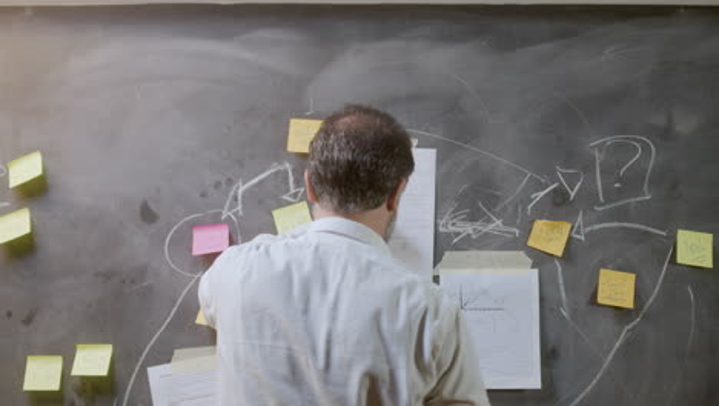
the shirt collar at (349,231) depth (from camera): 1292 mm
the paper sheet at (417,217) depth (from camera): 1674 mm
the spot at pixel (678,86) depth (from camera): 1731 mm
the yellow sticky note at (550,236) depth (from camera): 1682 mm
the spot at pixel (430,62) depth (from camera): 1713 mm
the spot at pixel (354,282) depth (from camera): 1246 mm
